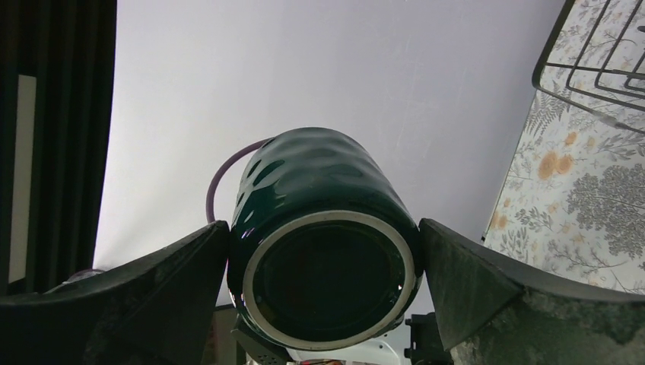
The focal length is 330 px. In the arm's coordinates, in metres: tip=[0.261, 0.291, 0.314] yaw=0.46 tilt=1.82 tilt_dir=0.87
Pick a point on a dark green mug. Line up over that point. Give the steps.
Dark green mug: at (325, 269)
Spot straight below the gripper: (323, 226)
Gap right in the picture ≈ -0.018 m
Gap up in the picture ≈ -0.003 m
Picture right, in the arm's axes = (cos(yaw), sin(yaw)) = (cos(0.46), sin(0.46)) = (0.896, 0.444)
Picture up, in the arm's axes = (-sin(yaw), cos(yaw)) = (-0.444, 0.896)
Move = gap right · picture right + gap up · picture up = -0.018 · (0.896, 0.444) + (-0.003) · (-0.444, 0.896) = (-0.015, -0.011) m
Goal = tip + move = (0.261, 0.291) + (-0.015, -0.011) = (0.246, 0.280) m
Length of the move = √((-0.015)² + (-0.011)²) = 0.019 m
Lined up before the move (within 0.02 m)? 0.019 < 0.02, so yes
